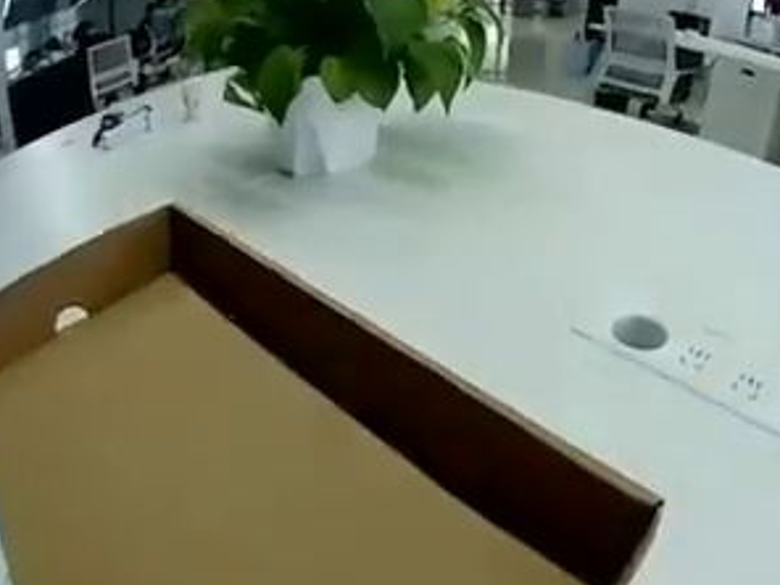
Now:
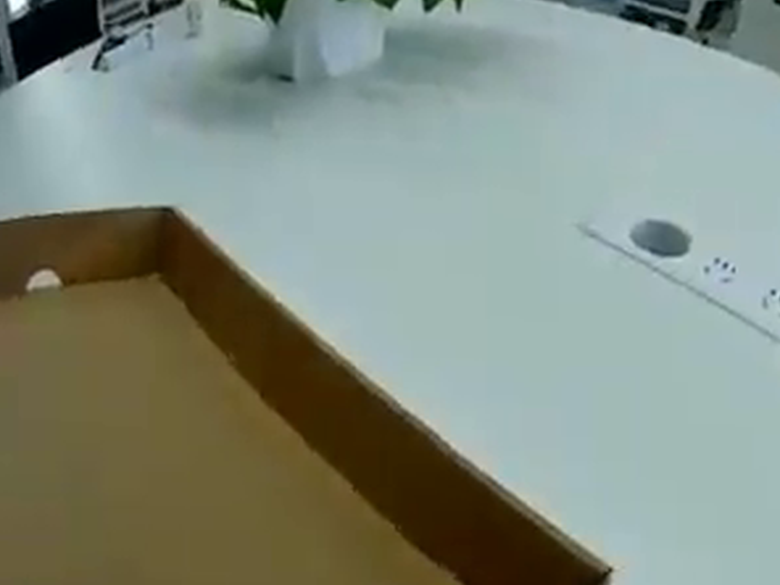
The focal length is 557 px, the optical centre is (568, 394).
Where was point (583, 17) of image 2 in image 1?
[563, 108]
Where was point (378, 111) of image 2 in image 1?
[376, 212]
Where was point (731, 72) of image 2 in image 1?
[703, 157]
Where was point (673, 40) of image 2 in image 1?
[649, 129]
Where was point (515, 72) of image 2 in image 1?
[500, 169]
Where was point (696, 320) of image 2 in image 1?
[675, 406]
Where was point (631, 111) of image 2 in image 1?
[609, 207]
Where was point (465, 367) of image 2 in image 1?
hidden
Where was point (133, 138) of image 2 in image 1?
hidden
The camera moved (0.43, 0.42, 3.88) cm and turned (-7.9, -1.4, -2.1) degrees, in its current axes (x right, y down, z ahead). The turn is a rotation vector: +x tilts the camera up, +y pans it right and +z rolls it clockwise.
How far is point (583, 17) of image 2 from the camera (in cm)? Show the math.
Same point in image 1: (563, 108)
Lens distortion: too large to triangulate
Depth by eye ≈ 78.6 cm
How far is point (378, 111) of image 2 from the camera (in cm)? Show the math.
Same point in image 1: (376, 212)
Lens distortion: too large to triangulate
Depth by eye ≈ 44.6 cm
